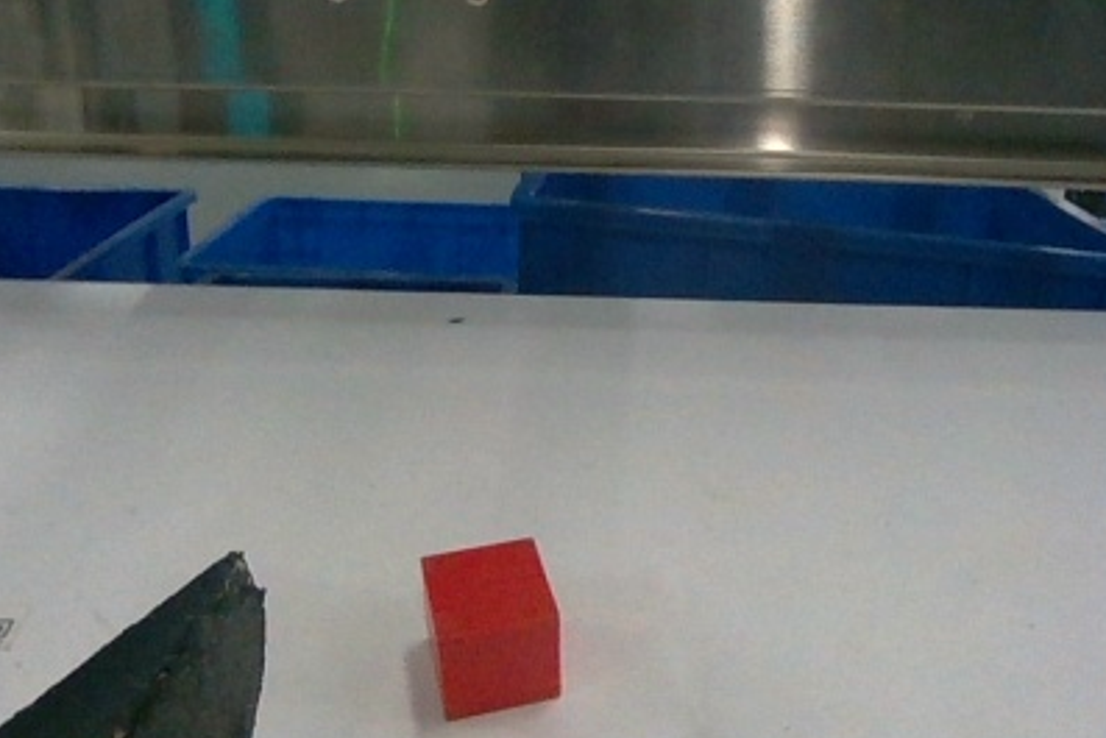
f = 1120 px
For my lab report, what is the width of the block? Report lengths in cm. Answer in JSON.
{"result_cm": 3.5}
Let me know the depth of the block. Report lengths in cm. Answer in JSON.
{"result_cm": 31.7}
